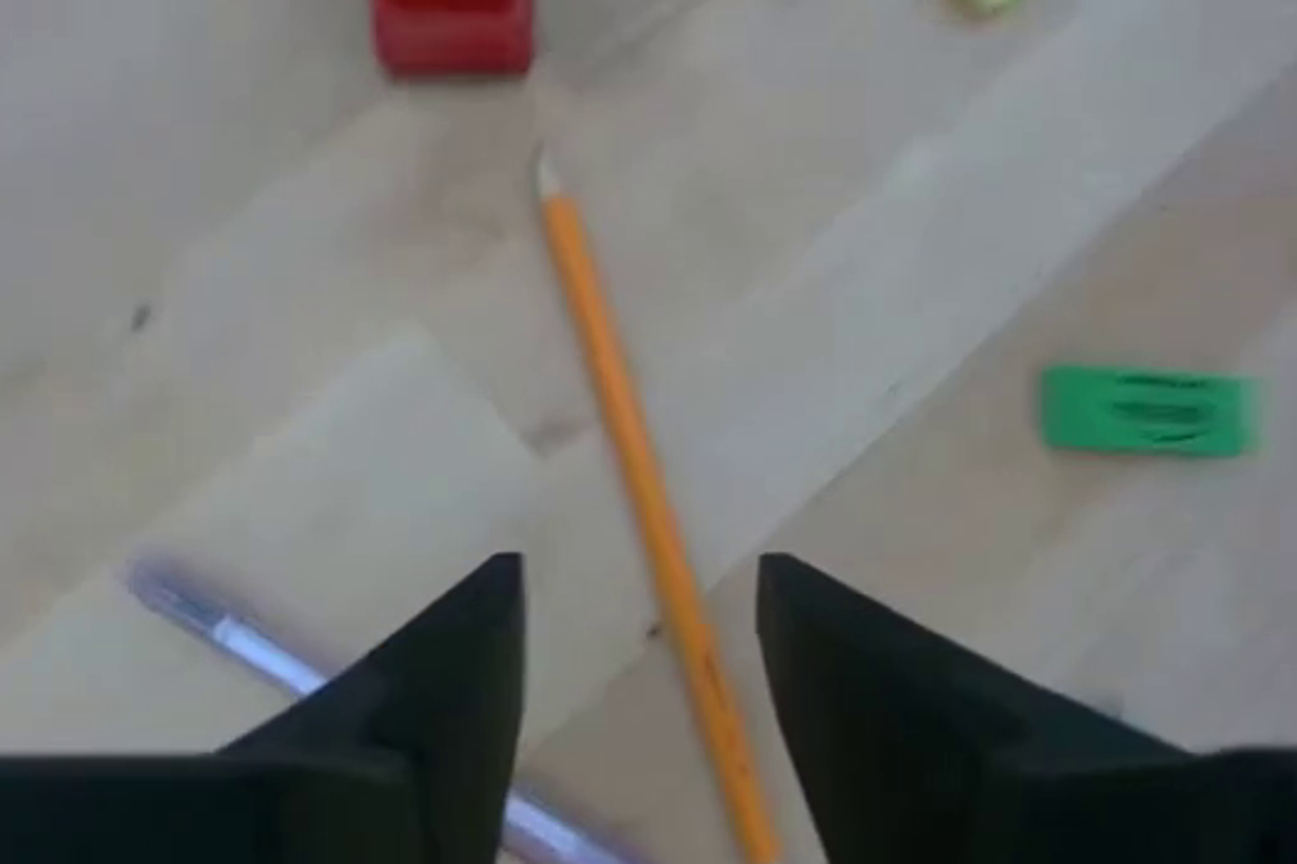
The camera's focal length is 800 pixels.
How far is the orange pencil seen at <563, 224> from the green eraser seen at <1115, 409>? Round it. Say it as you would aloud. Five inches
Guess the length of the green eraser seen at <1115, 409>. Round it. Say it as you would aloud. Two inches
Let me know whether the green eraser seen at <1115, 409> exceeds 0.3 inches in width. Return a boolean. True
